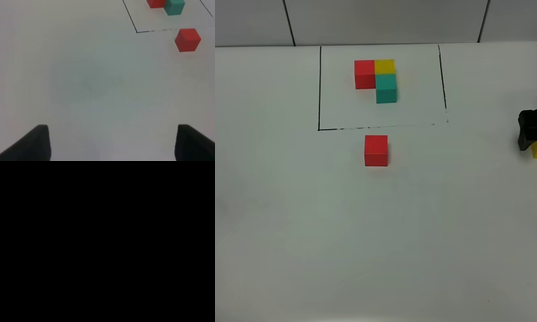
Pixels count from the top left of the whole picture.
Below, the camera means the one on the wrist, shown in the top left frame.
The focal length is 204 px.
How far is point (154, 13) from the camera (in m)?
0.588
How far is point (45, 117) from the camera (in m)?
0.384
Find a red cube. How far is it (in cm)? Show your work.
Position in the image: (187, 40)
Edge pixels: (175, 40), (200, 40)
Size in pixels = 200 - 175 = 25 px
Physical size ≈ 5.9 cm
Depth = focal length × physical size / size in pixels = 204 × 5.9 / 25 = 48.1 cm
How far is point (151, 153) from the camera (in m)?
0.352
